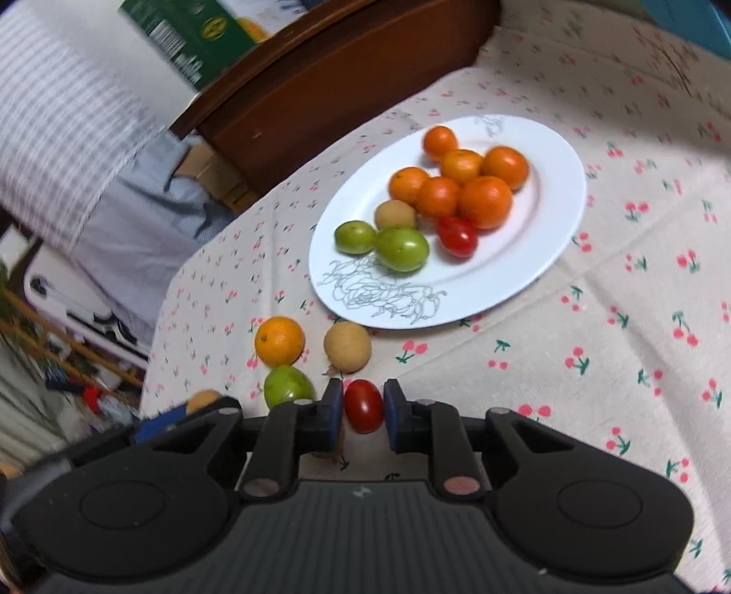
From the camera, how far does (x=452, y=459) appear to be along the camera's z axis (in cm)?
6.7

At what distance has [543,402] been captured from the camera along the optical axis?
0.125 meters

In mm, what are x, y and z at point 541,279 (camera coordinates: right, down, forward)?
(91, -14, 156)

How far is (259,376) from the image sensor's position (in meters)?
0.235

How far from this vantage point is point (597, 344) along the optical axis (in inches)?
4.84

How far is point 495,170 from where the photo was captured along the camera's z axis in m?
0.181

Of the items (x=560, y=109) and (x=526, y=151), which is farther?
(x=560, y=109)

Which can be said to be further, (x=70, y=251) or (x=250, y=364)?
(x=70, y=251)

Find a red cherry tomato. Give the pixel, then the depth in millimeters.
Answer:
(363, 405), 136 millimeters

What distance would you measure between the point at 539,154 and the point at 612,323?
0.420 feet

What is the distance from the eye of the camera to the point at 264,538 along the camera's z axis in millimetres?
43

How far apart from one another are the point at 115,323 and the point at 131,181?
42.0 cm

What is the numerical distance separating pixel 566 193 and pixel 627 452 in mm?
139

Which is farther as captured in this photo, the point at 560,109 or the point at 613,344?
the point at 560,109

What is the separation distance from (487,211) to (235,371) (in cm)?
21.5

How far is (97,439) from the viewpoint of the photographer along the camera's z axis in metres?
0.154

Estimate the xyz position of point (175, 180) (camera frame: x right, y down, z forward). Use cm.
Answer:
(-37.4, -25.5, 57.7)

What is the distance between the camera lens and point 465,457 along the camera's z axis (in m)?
0.068
